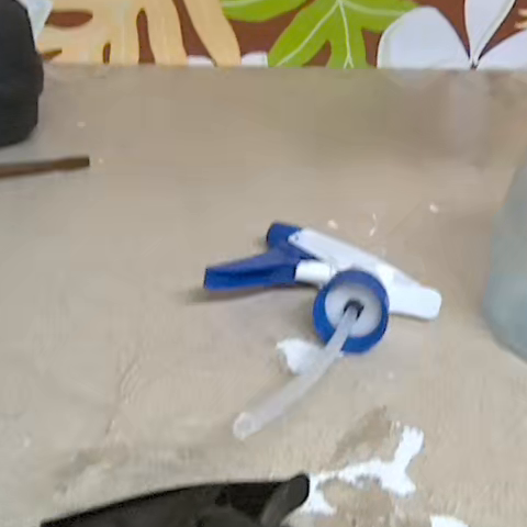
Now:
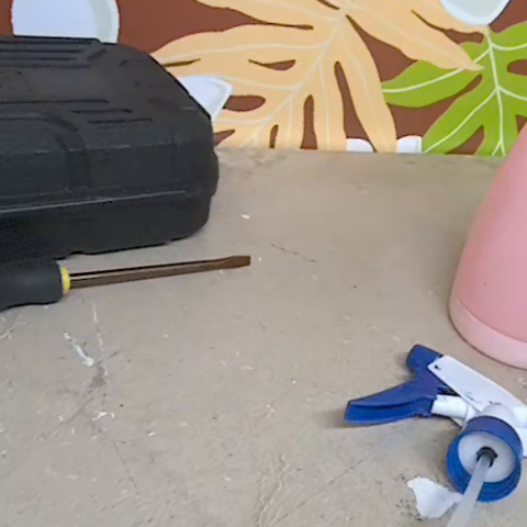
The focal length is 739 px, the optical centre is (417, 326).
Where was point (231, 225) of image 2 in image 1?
[65, 132]
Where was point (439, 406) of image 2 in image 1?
[302, 272]
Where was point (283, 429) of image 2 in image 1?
[140, 309]
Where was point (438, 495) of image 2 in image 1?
[308, 352]
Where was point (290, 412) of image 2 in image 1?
[146, 293]
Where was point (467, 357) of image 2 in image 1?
[327, 231]
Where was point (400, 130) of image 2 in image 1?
[243, 45]
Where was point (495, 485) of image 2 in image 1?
[363, 338]
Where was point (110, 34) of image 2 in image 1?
out of view
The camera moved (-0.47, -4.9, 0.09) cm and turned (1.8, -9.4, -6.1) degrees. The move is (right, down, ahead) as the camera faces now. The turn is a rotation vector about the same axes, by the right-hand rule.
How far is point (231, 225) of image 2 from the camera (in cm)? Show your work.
Match in image 1: (65, 132)
Lens distortion: small, but non-square pixels can throw off triangulation
Depth by eye ≈ 44.7 cm
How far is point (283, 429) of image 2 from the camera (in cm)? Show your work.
Match in image 1: (140, 309)
Lens distortion: small, but non-square pixels can throw off triangulation
Depth by eye ≈ 32.4 cm
